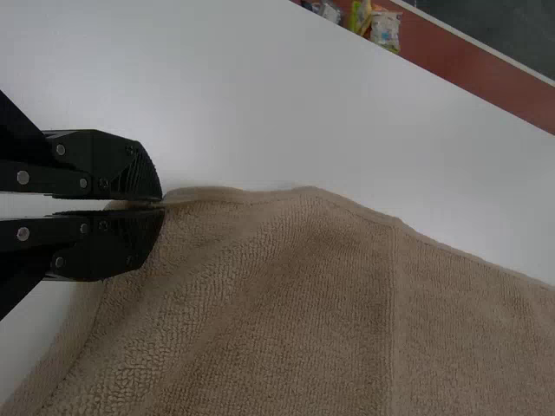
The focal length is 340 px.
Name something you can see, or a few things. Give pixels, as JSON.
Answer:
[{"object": "towel", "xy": [286, 295]}]

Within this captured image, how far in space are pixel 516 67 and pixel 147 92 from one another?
3.173 meters

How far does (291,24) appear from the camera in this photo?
1.146 ft

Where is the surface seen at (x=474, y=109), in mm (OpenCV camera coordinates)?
(223, -107, 380)

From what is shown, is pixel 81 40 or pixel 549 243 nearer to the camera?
pixel 81 40

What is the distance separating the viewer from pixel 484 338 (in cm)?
23.3

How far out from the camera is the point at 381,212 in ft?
0.840

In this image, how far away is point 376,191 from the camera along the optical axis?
0.270m

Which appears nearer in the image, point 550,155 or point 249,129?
point 249,129

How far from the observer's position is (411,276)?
23.7 cm

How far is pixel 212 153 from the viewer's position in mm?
238

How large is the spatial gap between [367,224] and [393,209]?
0.035m

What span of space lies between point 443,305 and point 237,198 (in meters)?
0.161

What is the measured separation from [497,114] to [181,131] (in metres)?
0.360

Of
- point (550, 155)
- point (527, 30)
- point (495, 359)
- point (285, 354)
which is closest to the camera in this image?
point (285, 354)

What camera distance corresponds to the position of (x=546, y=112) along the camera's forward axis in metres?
2.350

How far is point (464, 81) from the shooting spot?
219.0 centimetres

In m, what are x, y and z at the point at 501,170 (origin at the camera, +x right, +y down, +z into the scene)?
(0.225, -0.035, 0.339)
